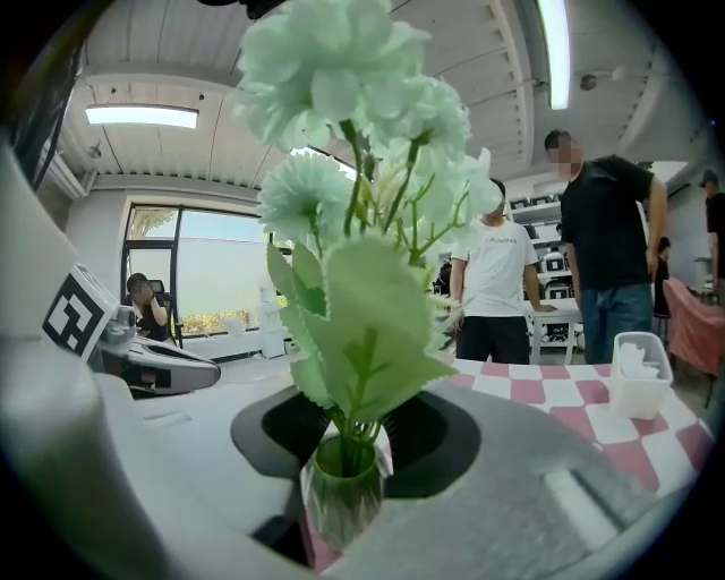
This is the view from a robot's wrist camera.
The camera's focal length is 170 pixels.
Query: From this vantage point, how far off is point 239,334 (metres)?
Result: 2.34
Query: Range to point 386,357 (metres)?
Result: 0.06
Query: Give me the direct distance from point 386,357 to point 206,306. (in metres)
Result: 3.42
Query: Would point 358,419 be more than 0.16 metres from the camera in this shot?
Result: no
Query: Checking: how far is point 206,306 from my camera right now (metres)?
Result: 2.30
Query: What depth would a depth sensor at the camera report for point 254,278 (metres)?
Result: 2.88
Query: How far is point 259,297 from me, looking through this camera (metres)?
Result: 2.47
